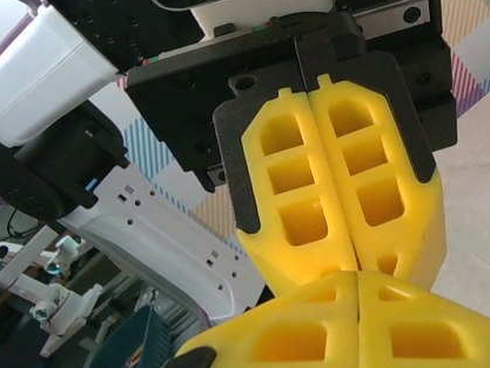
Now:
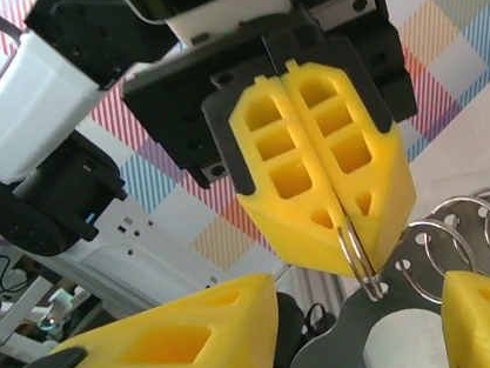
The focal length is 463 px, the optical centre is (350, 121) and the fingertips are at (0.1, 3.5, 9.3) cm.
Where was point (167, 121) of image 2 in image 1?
[174, 119]
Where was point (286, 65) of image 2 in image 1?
[317, 80]
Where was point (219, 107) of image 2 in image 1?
[232, 120]
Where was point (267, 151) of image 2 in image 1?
[280, 182]
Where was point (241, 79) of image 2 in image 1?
[263, 88]
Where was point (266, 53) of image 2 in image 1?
[296, 60]
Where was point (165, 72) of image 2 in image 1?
[178, 64]
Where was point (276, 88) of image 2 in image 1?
[302, 107]
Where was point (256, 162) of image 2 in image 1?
[266, 195]
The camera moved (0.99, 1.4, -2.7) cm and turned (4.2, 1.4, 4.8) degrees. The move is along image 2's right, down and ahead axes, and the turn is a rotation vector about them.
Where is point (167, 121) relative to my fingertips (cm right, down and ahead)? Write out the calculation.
Match in image 1: (174, 119)
Lens distortion: small
With the camera's turn undone = (174, 119) rotated by (-4.2, -1.4, -4.8) degrees = (162, 169)
Parallax in y = 169 − 121 = 48 px
Pixels from centre = 169 − 121 = 48 px
Depth = (focal length × move down − pixels from centre × move ahead) / parallax = (463 × 1.4 − 48 × (-2.7)) / 48 = (648.2 − (-129.6)) / 48 = 777.8 / 48 = 16.2 cm
Right of the camera = (x − centre x) × depth / focal length = (167 − 350) × 16.2 / 463 = -6.4 cm
Down from the camera = (y − centre y) × depth / focal length = (121 − 121) × 16.2 / 463 = 0.0 cm
Offset = (right, down, depth) − fingertips = (-6.4, 0.0, 16.2) − (0.1, 3.5, 9.3) = (-6.5, -3.5, 6.9) cm
Is that point where the fingertips would close? no
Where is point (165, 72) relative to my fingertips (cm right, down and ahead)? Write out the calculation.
Match in image 1: (178, 64)
Lens distortion: small
With the camera's turn undone = (178, 64) rotated by (-4.2, -1.4, -4.8) degrees = (163, 113)
Parallax in y = 113 − 72 = 41 px
Pixels from centre = 113 − 121 = -8 px
Depth = (focal length × move down − pixels from centre × move ahead) / parallax = (463 × 1.4 − (-8) × (-2.7)) / 41 = (648.2 − 21.6) / 41 = 626.6 / 41 = 15.3 cm
Right of the camera = (x − centre x) × depth / focal length = (165 − 350) × 15.3 / 463 = -6.1 cm
Down from the camera = (y − centre y) × depth / focal length = (72 − 121) × 15.3 / 463 = -1.6 cm
Offset = (right, down, depth) − fingertips = (-6.1, -1.6, 15.3) − (0.1, 3.5, 9.3) = (-6.2, -5.1, 6.0) cm
Is that point where the fingertips would close? no
